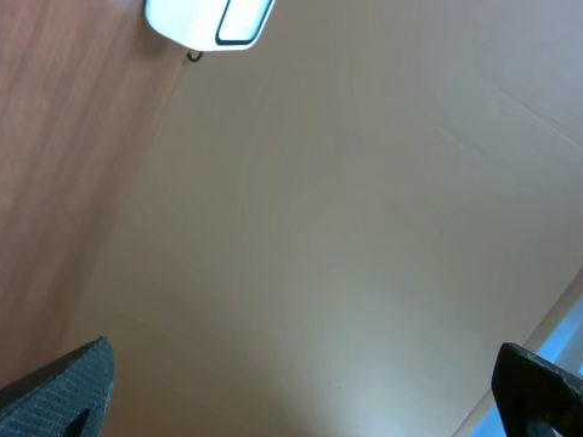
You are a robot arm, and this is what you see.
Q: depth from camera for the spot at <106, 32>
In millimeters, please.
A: 324mm
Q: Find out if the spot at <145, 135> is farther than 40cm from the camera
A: yep
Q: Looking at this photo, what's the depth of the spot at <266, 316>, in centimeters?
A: 64.7cm
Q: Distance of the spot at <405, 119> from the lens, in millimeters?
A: 578mm
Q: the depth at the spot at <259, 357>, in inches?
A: 26.1in
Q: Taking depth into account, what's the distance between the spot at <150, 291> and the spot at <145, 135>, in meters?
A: 0.250m
